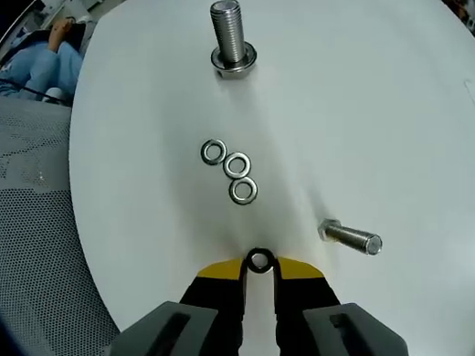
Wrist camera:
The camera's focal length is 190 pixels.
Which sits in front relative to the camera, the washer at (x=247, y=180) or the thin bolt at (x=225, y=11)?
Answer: The thin bolt
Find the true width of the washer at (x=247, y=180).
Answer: 0.019 metres
